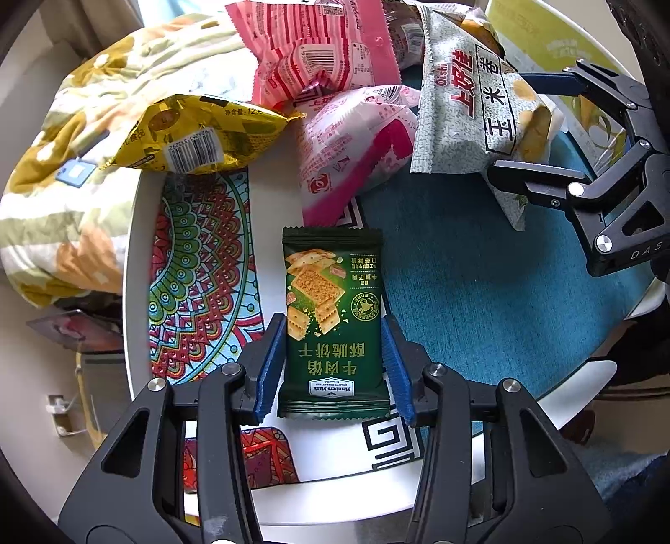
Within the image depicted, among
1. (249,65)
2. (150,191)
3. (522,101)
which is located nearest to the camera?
(522,101)

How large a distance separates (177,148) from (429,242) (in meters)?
0.16

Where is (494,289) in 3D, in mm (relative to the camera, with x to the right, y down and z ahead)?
(98, 20, 136)

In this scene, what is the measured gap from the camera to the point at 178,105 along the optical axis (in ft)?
0.34

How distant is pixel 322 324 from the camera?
0.11 meters

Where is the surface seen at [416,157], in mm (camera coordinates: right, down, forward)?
(36, -44, 105)

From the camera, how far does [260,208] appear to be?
15.2 cm

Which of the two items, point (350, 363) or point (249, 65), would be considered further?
point (249, 65)

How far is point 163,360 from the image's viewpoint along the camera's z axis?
0.10m

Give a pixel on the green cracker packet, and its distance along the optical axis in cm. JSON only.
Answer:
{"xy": [332, 319], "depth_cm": 11.4}

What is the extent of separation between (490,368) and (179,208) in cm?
21.8

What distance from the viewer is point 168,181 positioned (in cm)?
14.7

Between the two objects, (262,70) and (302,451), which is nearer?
(302,451)

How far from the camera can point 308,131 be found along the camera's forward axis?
13.0cm

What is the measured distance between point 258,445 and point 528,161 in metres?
0.22

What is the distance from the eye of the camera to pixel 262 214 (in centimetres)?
15.1

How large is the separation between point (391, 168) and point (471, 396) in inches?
4.55

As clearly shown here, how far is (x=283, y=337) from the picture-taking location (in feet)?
0.35
